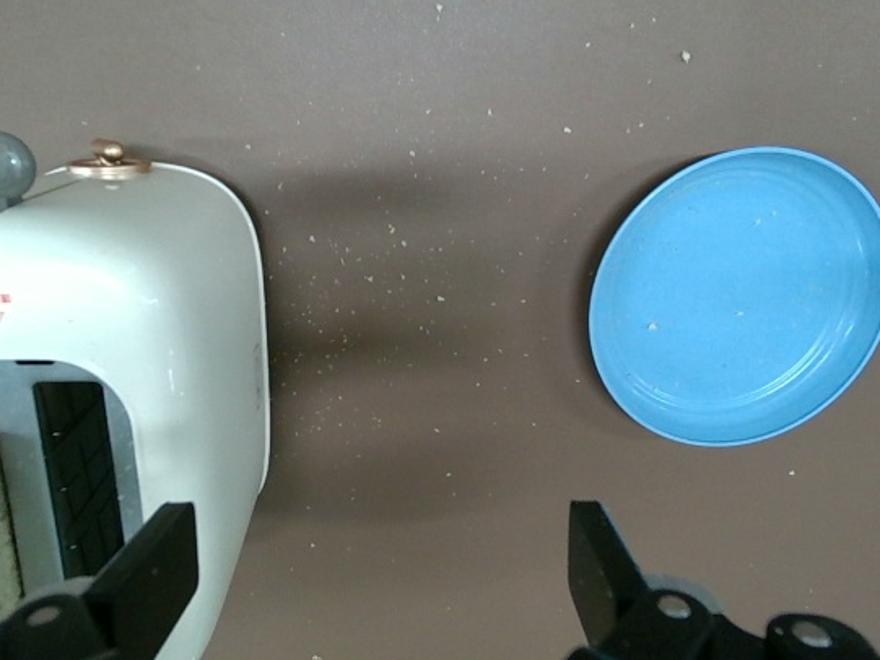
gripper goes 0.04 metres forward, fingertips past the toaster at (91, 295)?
no
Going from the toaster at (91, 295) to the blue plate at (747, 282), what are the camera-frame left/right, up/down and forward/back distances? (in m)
0.324 metres right; 0.003 metres up; 0.189 metres forward
